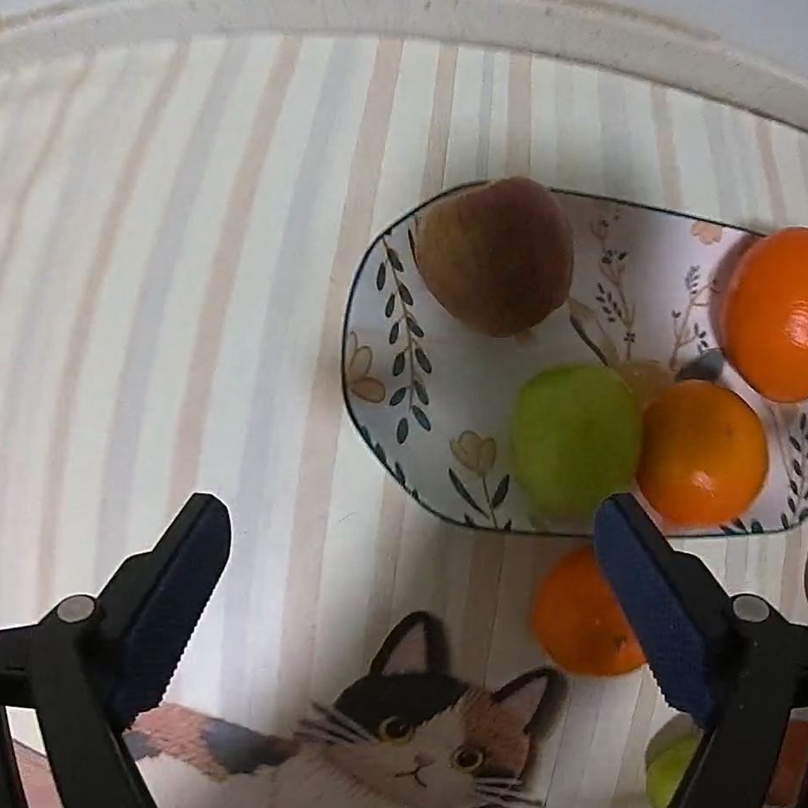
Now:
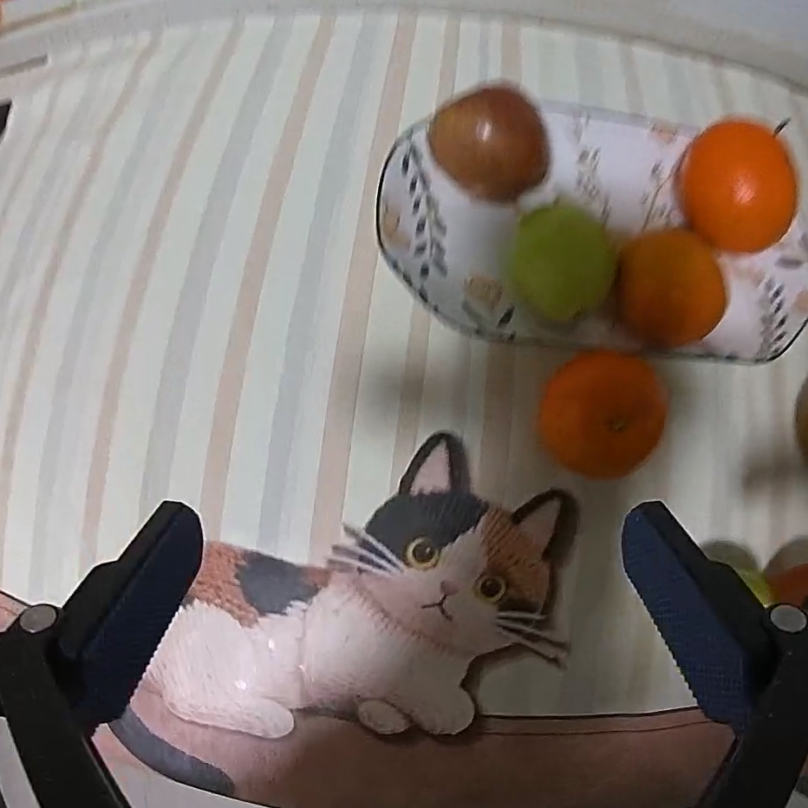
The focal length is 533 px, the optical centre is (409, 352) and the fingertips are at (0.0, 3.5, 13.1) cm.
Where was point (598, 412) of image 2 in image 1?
[602, 631]
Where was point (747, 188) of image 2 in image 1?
[805, 325]
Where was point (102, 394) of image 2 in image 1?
[37, 543]
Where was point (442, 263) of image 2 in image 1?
[425, 413]
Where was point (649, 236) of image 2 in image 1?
[682, 382]
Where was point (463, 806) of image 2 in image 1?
out of view
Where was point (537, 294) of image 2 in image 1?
[540, 484]
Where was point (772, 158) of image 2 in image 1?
out of view
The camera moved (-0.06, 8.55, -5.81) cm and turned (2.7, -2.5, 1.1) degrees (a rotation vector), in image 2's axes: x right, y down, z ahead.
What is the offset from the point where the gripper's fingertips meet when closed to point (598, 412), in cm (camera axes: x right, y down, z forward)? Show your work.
Match in image 1: (602, 631)
Lens distortion: too large to triangulate
Depth by eye ≈ 22.3 cm
Right of the camera ≈ 8.3 cm
Down from the camera ≈ 2.6 cm
From the fingertips = (right, down, depth) - fingertips = (8.3, 2.6, 22.3) - (0.0, 3.5, 13.1) = (8.3, -0.9, 9.2) cm
Is that point where the fingertips would close? no
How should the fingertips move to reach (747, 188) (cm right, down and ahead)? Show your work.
Match in image 1: (805, 325)
Lens distortion: too large to triangulate
Depth by eye ≈ 23.3 cm
Right of the camera ≈ 18.0 cm
Down from the camera ≈ -8.7 cm
From the fingertips = (right, down, depth) - fingertips = (18.0, -8.7, 23.3) - (0.0, 3.5, 13.1) = (18.0, -12.2, 10.2) cm
Is that point where the fingertips would close? no
